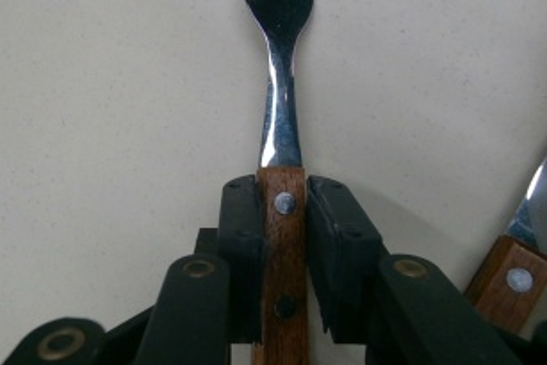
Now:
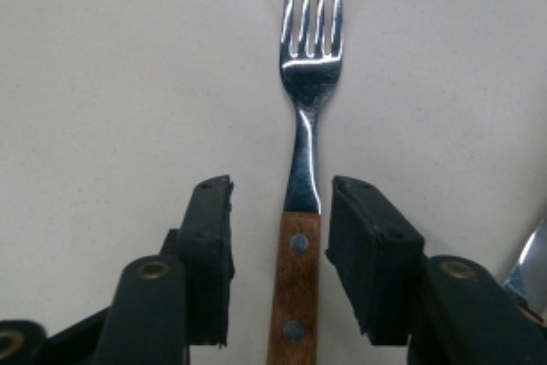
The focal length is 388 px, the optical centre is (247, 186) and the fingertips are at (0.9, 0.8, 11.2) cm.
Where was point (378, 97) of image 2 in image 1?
[357, 19]
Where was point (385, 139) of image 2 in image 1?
[367, 70]
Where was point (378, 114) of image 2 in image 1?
[358, 41]
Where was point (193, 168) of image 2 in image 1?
[164, 121]
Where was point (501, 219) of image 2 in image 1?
[505, 151]
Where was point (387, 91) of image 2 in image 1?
[367, 11]
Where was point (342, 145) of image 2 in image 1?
[318, 82]
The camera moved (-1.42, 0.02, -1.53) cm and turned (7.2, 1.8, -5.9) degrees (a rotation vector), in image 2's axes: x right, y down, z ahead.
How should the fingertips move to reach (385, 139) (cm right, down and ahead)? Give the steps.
In image 1: (367, 70)
Lens distortion: small
With the camera's turn undone = (367, 70) rotated by (-7.2, -1.8, 5.9) degrees = (359, 134)
Parallax in x = 359 − 385 = -26 px
Pixels from centre = 359 − 247 = 112 px
Depth = (focal length × move right − pixels from centre × move ahead) / parallax = (388 × (-1.42) − 112 × (-1.53)) / (-26) = (-550.96 − (-171.36)) / (-26) = -379.6 / (-26) = 14.6 cm
Right of the camera = (x − centre x) × depth / focal length = (385 − 247) × 14.6 / 388 = 5.2 cm
Down from the camera = (y − centre y) × depth / focal length = (139 − 186) × 14.6 / 388 = -1.8 cm
Offset = (right, down, depth) − fingertips = (5.2, -1.8, 14.6) − (0.9, 0.8, 11.2) = (4.3, -2.6, 3.4) cm
Would closing now pinch that exact spot? no
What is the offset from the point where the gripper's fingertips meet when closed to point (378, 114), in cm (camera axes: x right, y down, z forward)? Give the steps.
In image 1: (358, 41)
Lens distortion: small
With the camera's turn undone = (358, 41) rotated by (-7.2, -1.8, 5.9) degrees = (352, 106)
Parallax in x = 352 − 378 = -26 px
Pixels from centre = 352 − 247 = 105 px
Depth = (focal length × move right − pixels from centre × move ahead) / parallax = (388 × (-1.42) − 105 × (-1.53)) / (-26) = (-550.96 − (-160.65)) / (-26) = -390.31 / (-26) = 15.0 cm
Right of the camera = (x − centre x) × depth / focal length = (378 − 247) × 15.0 / 388 = 5.1 cm
Down from the camera = (y − centre y) × depth / focal length = (114 − 186) × 15.0 / 388 = -2.8 cm
Offset = (right, down, depth) − fingertips = (5.1, -2.8, 15.0) − (0.9, 0.8, 11.2) = (4.2, -3.6, 3.8) cm
Would closing now pinch that exact spot? no
